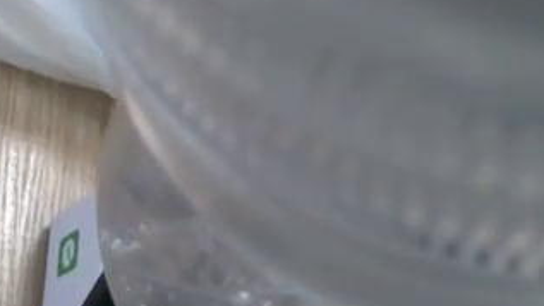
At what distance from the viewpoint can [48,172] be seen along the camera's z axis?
281mm

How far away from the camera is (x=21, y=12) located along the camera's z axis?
0.846 feet

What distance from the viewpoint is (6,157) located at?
269mm

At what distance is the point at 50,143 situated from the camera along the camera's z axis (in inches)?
11.36

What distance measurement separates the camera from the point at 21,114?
0.285 m

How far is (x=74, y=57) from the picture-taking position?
27.5 centimetres
